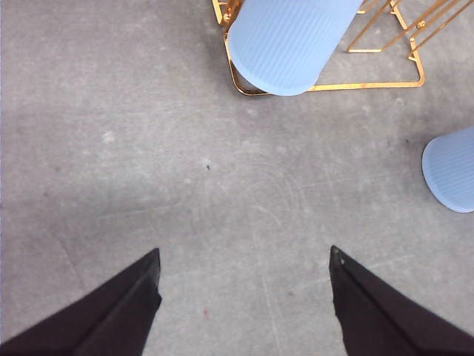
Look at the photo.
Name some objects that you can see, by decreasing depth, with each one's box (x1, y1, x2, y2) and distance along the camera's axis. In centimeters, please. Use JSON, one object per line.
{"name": "light blue cup", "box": [422, 126, 474, 213], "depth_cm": 33.1}
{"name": "light blue cup", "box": [228, 0, 362, 96], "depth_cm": 24.1}

